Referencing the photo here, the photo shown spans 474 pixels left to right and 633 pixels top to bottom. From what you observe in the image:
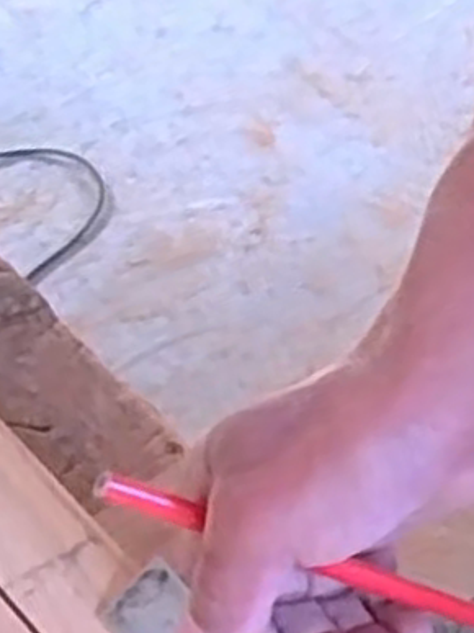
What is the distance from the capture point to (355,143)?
59.90 inches

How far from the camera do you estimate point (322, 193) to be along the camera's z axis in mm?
1465

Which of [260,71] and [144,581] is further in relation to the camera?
[260,71]

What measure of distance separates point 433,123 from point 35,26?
1.901 ft

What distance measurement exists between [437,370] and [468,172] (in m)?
0.055

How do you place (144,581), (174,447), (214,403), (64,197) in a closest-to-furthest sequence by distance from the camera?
(144,581)
(174,447)
(214,403)
(64,197)

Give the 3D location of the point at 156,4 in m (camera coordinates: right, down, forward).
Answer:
(-0.116, -0.448, 1.656)

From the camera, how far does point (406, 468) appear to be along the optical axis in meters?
0.318

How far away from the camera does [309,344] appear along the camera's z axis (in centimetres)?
136.7

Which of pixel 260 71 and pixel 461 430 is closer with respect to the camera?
pixel 461 430

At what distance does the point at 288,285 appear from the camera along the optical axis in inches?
54.75

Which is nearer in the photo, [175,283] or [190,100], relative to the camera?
[175,283]

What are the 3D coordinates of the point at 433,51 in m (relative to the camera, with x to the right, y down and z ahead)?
(0.274, -0.367, 1.595)

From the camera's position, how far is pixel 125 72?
62.65 inches

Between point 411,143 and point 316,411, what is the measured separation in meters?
1.236

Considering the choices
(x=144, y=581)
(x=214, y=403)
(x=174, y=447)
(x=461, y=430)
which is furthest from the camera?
(x=214, y=403)

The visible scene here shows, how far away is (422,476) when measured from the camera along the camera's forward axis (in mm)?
321

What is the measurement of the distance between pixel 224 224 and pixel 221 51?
31.3 centimetres

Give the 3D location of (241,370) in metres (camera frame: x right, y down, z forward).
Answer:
(0.005, 0.065, 1.350)

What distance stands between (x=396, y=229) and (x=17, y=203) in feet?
1.586

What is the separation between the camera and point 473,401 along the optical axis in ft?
1.052

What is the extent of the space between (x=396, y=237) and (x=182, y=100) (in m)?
0.362

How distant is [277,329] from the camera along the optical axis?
4.486 ft
